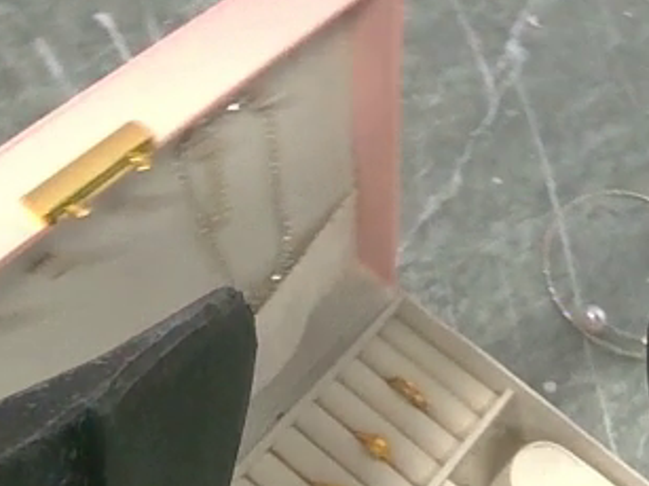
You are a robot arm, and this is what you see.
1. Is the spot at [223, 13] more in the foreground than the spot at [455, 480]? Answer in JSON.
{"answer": true}
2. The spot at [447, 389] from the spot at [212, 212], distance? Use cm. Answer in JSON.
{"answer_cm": 14.9}
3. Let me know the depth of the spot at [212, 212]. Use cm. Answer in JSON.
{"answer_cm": 29.9}
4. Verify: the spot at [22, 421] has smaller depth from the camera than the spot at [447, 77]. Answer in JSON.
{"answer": true}
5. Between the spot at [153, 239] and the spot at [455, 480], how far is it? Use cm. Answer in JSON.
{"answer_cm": 16.8}
